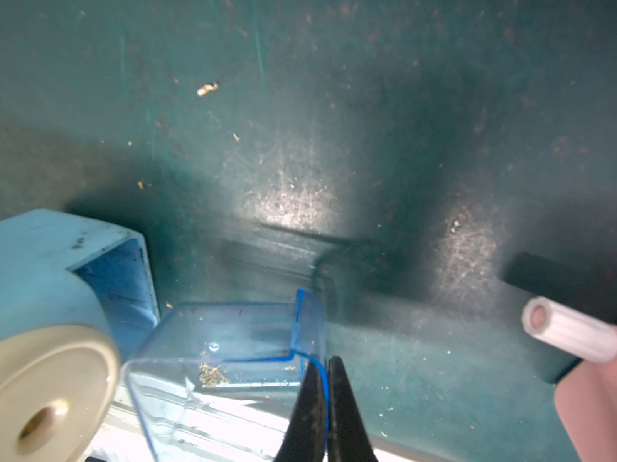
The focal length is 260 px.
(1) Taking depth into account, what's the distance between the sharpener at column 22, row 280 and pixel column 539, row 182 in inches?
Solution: 6.1 inches
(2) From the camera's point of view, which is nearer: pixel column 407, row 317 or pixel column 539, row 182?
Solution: pixel column 539, row 182
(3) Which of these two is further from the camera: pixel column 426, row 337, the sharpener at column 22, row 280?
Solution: pixel column 426, row 337
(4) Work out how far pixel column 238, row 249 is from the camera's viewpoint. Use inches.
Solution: 4.3 inches
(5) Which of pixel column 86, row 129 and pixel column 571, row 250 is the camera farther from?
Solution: pixel column 86, row 129
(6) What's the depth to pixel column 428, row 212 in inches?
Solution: 3.4 inches
